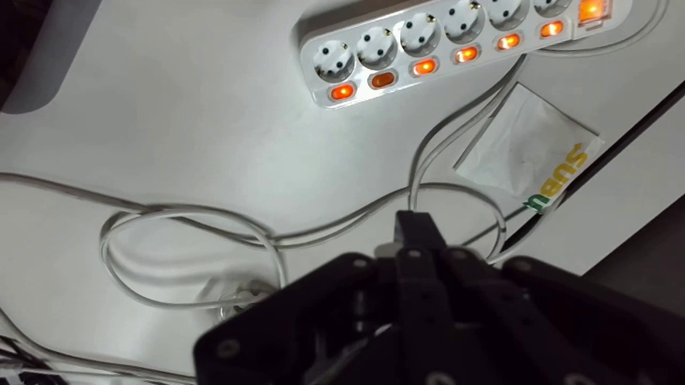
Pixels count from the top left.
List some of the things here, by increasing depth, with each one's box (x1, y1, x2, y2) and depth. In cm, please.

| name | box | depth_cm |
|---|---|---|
| white power plug | [400, 13, 439, 56] | 38.3 |
| white power strip | [300, 0, 633, 108] | 38.6 |
| white power plug | [356, 27, 395, 69] | 38.6 |
| white power plug | [313, 40, 354, 82] | 38.7 |
| white cable | [533, 0, 670, 58] | 42.7 |
| white cable | [409, 55, 528, 211] | 43.8 |

